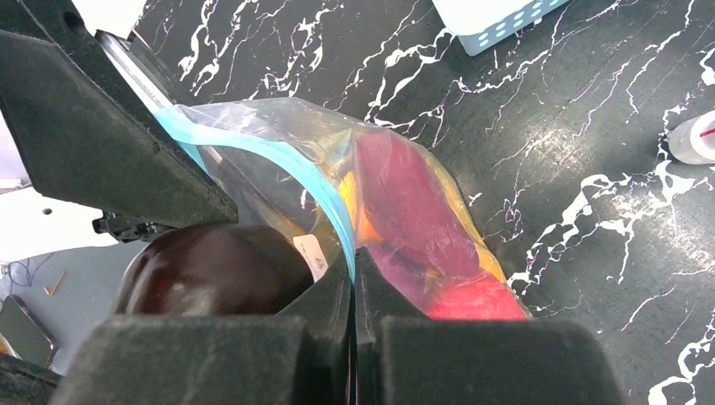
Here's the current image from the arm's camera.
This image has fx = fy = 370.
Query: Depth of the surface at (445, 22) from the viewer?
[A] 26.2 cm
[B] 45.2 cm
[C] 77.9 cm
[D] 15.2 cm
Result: [A]
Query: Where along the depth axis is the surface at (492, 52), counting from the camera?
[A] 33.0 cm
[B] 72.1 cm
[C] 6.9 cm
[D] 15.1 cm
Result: [A]
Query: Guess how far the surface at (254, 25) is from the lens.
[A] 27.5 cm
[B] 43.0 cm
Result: [B]
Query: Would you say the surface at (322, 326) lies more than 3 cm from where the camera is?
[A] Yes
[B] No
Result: [A]
